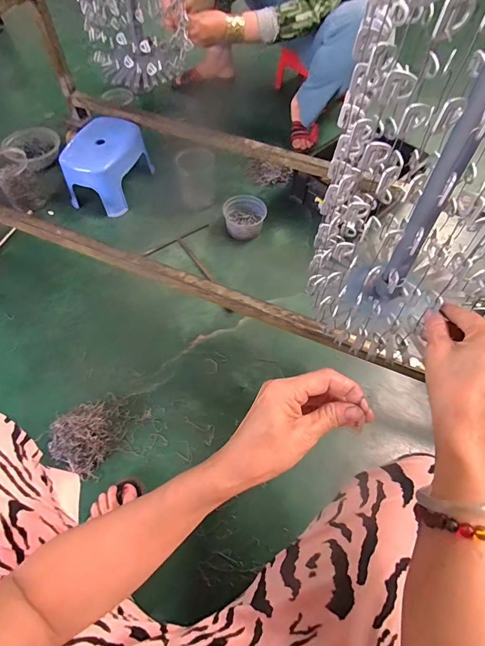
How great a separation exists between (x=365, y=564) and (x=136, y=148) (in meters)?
1.078

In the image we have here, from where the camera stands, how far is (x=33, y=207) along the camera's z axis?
102.1 centimetres

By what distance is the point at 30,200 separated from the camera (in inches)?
39.67

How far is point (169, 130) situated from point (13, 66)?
950 millimetres

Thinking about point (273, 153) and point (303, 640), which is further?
point (273, 153)

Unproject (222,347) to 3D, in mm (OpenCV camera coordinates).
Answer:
(-47, 57, 825)

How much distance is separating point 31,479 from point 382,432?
62.1 cm

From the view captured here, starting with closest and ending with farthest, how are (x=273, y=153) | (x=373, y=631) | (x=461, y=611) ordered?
(x=461, y=611), (x=373, y=631), (x=273, y=153)

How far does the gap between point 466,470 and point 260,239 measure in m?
0.803

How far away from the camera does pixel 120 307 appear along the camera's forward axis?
88.0 centimetres

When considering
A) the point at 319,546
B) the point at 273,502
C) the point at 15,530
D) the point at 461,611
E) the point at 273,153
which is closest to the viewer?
the point at 461,611

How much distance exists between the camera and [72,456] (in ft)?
2.151

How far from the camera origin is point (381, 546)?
1.244ft

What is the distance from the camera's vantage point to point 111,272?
0.934 meters

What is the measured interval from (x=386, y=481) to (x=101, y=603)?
322 millimetres

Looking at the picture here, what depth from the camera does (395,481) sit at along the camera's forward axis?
0.423 metres

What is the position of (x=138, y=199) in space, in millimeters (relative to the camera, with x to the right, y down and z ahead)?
(-308, -366, 1058)

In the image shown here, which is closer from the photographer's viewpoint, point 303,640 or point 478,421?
point 478,421

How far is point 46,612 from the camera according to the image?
275 millimetres

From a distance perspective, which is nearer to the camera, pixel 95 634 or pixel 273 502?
pixel 95 634

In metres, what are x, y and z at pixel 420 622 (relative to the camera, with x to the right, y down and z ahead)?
(0.137, 0.231, 0.274)

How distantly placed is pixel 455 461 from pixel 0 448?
1.520 ft

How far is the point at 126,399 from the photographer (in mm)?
756
